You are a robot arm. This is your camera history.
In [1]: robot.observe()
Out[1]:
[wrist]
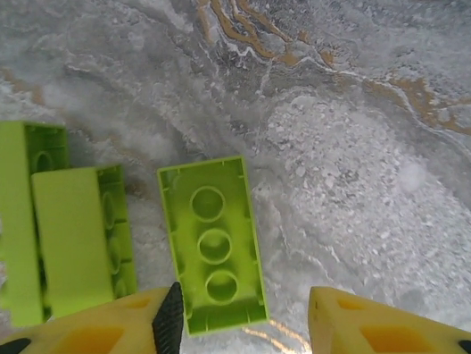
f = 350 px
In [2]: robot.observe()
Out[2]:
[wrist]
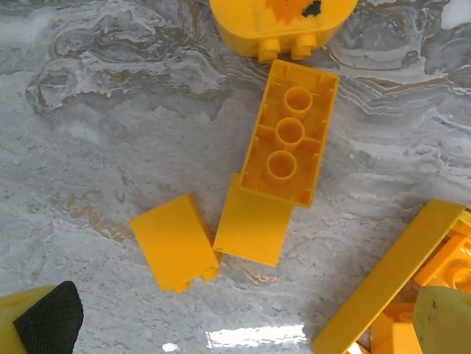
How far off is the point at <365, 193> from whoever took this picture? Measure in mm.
177

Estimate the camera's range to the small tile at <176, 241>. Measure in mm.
167

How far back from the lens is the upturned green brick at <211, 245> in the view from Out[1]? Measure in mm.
130

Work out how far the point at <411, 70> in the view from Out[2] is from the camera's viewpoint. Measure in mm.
174

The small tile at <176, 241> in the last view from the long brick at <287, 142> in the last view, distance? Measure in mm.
70

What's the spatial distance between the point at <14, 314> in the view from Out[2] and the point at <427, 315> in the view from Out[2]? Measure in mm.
95

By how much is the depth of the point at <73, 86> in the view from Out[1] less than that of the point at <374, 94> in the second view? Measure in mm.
42

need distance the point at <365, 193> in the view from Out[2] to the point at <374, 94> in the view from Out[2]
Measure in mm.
50

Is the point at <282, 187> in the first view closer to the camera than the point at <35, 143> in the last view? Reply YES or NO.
YES.

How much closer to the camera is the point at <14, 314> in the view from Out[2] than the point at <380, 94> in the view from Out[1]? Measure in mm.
69

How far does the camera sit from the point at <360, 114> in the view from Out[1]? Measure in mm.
142

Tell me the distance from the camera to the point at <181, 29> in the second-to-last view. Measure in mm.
134

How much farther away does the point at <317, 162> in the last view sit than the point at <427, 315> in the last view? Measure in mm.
63

